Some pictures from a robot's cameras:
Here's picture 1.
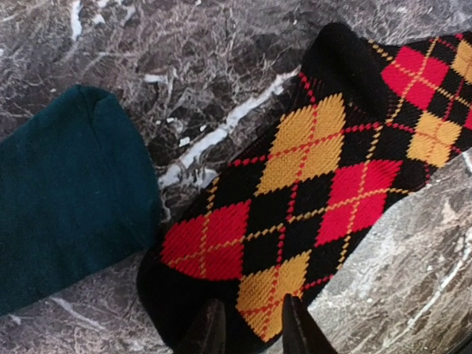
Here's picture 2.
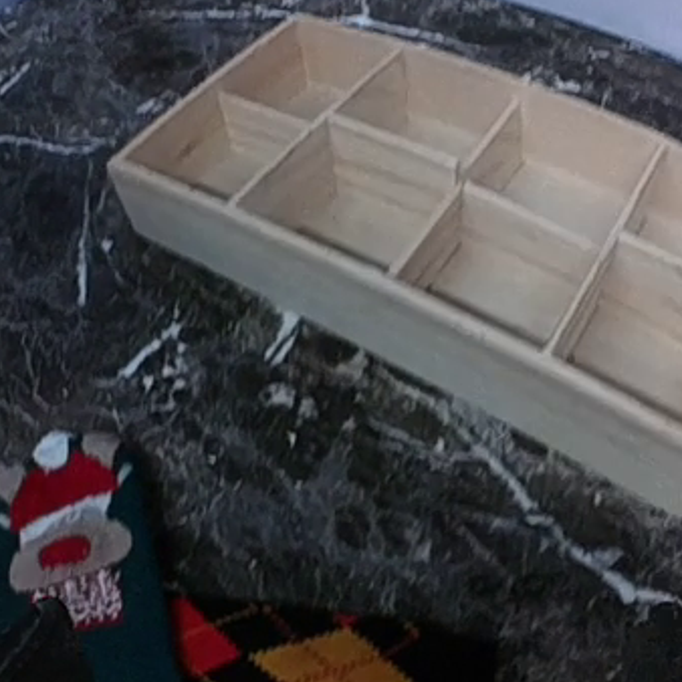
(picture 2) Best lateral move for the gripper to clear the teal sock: right.
